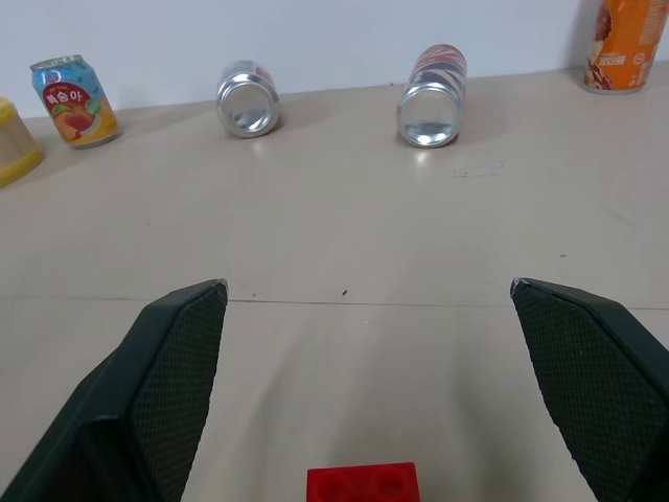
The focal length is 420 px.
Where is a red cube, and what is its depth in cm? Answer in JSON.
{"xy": [361, 484], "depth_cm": 10.8}
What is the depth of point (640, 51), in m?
0.382
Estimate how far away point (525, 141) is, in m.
0.344
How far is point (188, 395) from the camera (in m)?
0.075
